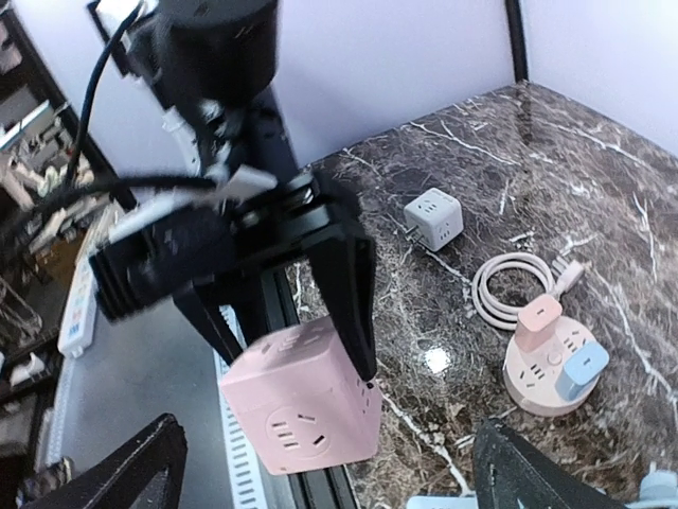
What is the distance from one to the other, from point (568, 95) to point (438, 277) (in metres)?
0.622

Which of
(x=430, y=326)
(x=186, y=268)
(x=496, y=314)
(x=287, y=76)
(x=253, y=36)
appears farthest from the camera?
(x=287, y=76)

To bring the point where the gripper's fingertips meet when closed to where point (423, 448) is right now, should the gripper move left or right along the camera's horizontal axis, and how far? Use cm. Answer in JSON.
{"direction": "right", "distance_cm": 9.0}

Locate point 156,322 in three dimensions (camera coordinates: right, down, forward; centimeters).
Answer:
(-29.3, 11.4, 56.2)

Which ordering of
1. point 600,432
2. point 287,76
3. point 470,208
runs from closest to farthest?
1. point 600,432
2. point 470,208
3. point 287,76

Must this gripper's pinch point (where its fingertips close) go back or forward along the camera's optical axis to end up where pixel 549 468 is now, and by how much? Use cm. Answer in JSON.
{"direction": "back", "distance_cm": 3.3}

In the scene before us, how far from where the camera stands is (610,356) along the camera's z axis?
29.2 cm

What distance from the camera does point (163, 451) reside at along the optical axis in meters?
0.080

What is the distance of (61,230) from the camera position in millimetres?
1055

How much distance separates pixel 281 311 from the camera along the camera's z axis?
49.1cm

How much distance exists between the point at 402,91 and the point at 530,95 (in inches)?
11.92

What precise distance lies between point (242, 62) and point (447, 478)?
35.4cm

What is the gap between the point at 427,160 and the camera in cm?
63.1

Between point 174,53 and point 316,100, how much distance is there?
2.085ft

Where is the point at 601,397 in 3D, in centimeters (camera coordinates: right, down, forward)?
(26.8, 14.0, 27.0)

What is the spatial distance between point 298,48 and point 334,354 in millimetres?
672

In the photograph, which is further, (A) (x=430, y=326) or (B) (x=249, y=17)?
(A) (x=430, y=326)

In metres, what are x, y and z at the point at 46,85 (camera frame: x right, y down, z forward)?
(-0.580, -0.348, 0.531)

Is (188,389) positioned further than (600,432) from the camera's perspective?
Yes

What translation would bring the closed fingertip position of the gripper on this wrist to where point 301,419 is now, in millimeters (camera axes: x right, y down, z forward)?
(-13, 21, 58)

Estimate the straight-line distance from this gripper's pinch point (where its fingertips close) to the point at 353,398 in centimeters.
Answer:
6.3

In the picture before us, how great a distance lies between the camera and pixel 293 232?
0.159m

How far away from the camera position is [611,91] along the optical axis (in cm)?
53.3

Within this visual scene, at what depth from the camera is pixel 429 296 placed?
43.1cm

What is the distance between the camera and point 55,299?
2221mm

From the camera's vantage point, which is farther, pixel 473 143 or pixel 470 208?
pixel 473 143

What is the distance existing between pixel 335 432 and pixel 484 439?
0.080 meters
